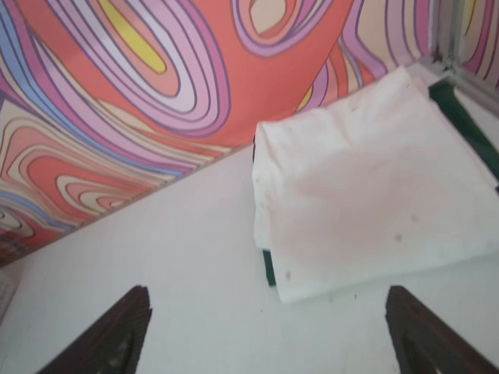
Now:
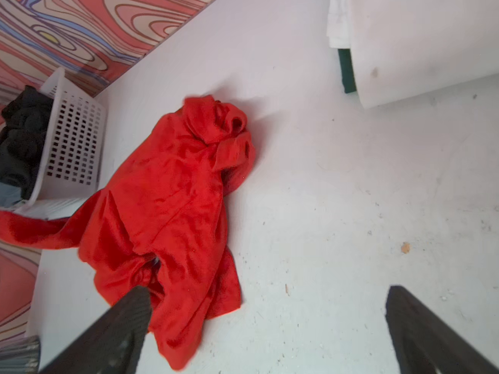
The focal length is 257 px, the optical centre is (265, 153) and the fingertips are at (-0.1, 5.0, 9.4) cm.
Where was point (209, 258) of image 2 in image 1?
out of view
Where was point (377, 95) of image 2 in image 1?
[291, 293]
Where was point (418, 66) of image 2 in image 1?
[316, 275]
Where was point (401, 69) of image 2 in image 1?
[306, 275]
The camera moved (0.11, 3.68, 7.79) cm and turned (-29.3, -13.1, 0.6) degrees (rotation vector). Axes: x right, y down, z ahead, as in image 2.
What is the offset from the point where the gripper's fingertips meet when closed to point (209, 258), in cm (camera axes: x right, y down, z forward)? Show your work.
Same point in image 1: out of view, so can't triangulate
Depth by eye ≈ 26.8 cm
Right of the camera ≈ -5.8 cm
Down from the camera ≈ 10.2 cm
From the fingertips = (right, down, depth) − fingertips = (-5.8, 10.2, 26.8) − (-0.1, 5.0, 9.4) = (-5.7, 5.2, 17.4) cm
Between the fingers? no
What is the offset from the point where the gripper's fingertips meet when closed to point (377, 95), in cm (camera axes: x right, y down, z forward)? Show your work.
Same point in image 1: (291, 293)
Lens distortion: small, but non-square pixels can throw off triangulation
Depth by eye ≈ 21.1 cm
Right of the camera ≈ 9.3 cm
Down from the camera ≈ -4.5 cm
From the fingertips = (right, down, depth) − fingertips = (9.3, -4.5, 21.1) − (-0.1, 5.0, 9.4) = (9.4, -9.5, 11.7) cm
Between the fingers? no
